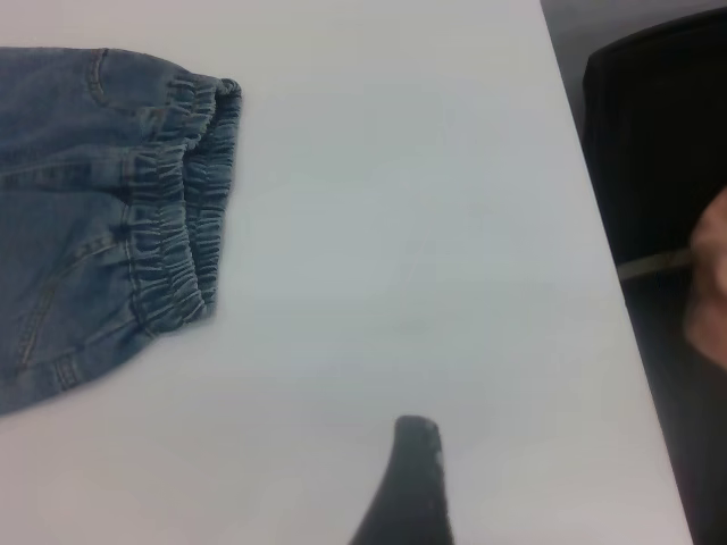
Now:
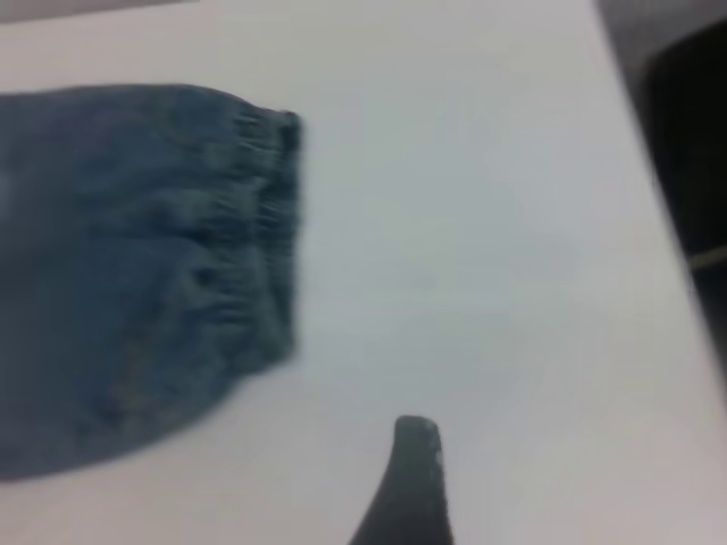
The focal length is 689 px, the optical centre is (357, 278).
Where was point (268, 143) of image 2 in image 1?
[201, 107]
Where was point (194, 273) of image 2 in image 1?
[111, 228]
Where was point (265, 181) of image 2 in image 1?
[194, 143]
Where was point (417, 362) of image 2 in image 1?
[338, 327]
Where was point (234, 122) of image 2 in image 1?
[167, 85]
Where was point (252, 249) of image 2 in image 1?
[175, 208]
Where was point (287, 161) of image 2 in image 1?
[219, 126]
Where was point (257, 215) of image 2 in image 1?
[184, 176]
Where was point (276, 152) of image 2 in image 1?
[208, 116]
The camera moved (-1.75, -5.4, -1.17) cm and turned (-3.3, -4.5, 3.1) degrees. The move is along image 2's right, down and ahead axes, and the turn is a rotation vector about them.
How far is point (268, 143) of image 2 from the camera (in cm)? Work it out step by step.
In image 1: (201, 107)
Lens distortion: small
Corrected for the turn = (201, 107) rotated by (3.3, 4.5, -3.1) degrees = (245, 74)
Shift in y = 74 − 143 = -69 px
Pixels from centre = 74 − 278 = -204 px
Depth = (focal length × move down − pixels from centre × move ahead) ÷ shift = (689 × (-5.4) − (-204) × (-1.17)) ÷ (-69) = (-3720.6 − 238.68) ÷ (-69) = -3959.28 ÷ (-69) = 57.4 cm
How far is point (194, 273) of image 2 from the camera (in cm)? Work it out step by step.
In image 1: (111, 228)
Lens distortion: small
Corrected for the turn = (111, 228) rotated by (3.3, 4.5, -3.1) degrees = (166, 201)
Shift in y = 201 − 273 = -72 px
Pixels from centre = 201 − 278 = -77 px
Depth = (focal length × move down − pixels from centre × move ahead) ÷ shift = (689 × (-5.4) − (-77) × (-1.17)) ÷ (-72) = (-3720.6 − 90.09) ÷ (-72) = -3810.69 ÷ (-72) = 52.9 cm
